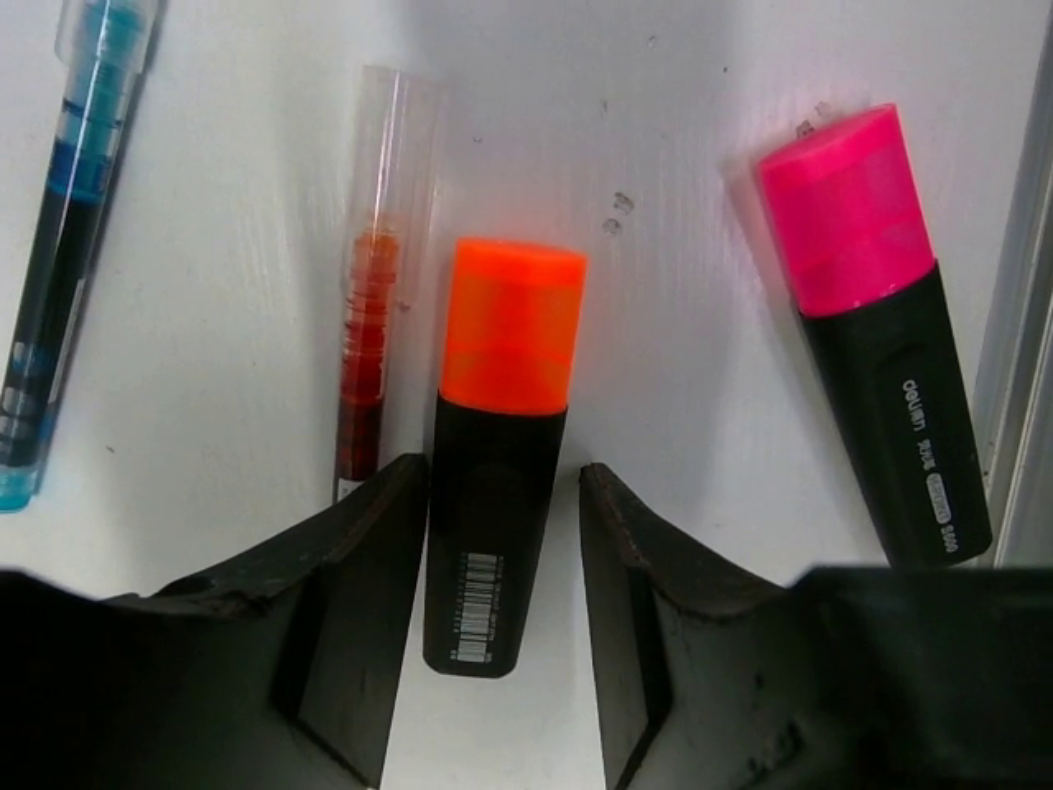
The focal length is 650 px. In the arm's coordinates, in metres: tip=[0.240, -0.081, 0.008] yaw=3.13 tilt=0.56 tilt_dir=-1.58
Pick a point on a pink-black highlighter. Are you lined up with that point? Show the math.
Pink-black highlighter: at (839, 190)
Where the gripper would land: (500, 473)
Error right in the image ≈ 0.063 m
Error up in the image ≈ 0.063 m
Image right, in the arm's axes = (cos(yaw), sin(yaw)) = (cos(3.13), sin(3.13)) = (-1.000, 0.012)
Image up, in the arm's axes = (-sin(yaw), cos(yaw)) = (-0.012, -1.000)
Move = error right × image right + error up × image up = 0.063 × (-1.000, 0.012) + 0.063 × (-0.012, -1.000) = (-0.064, -0.062) m
New position = tip + move = (0.240, -0.081) + (-0.064, -0.062) = (0.176, -0.143) m
Length of the move = √((-0.064)² + (-0.062)²) = 0.089 m
Lined up (within 0.02 m)? 0.089 ≥ 0.02, so no
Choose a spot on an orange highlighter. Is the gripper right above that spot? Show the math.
Orange highlighter: at (517, 292)
Where the gripper would land: (500, 473)
Error right in the image ≈ 0.004 m
Error up in the image ≈ 0.044 m
Image right, in the arm's axes = (cos(yaw), sin(yaw)) = (cos(3.13), sin(3.13)) = (-1.000, 0.012)
Image up, in the arm's axes = (-sin(yaw), cos(yaw)) = (-0.012, -1.000)
Move = error right × image right + error up × image up = 0.004 × (-1.000, 0.012) + 0.044 × (-0.012, -1.000) = (-0.005, -0.044) m
New position = tip + move = (0.240, -0.081) + (-0.005, -0.044) = (0.235, -0.125) m
Length of the move = √((-0.005)² + (-0.044)²) = 0.044 m
Lined up (within 0.02 m)? 0.044 ≥ 0.02, so no
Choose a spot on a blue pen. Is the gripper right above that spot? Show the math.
Blue pen: at (104, 33)
Where the gripper would land: (500, 473)
Error right in the image ≈ -0.070 m
Error up in the image ≈ 0.089 m
Image right, in the arm's axes = (cos(yaw), sin(yaw)) = (cos(3.13), sin(3.13)) = (-1.000, 0.012)
Image up, in the arm's axes = (-sin(yaw), cos(yaw)) = (-0.012, -1.000)
Move = error right × image right + error up × image up = -0.070 × (-1.000, 0.012) + 0.089 × (-0.012, -1.000) = (0.069, -0.090) m
New position = tip + move = (0.240, -0.081) + (0.069, -0.090) = (0.309, -0.171) m
Length of the move = √(0.069² + (-0.090)²) = 0.113 m
Lined up (within 0.02 m)? 0.113 ≥ 0.02, so no
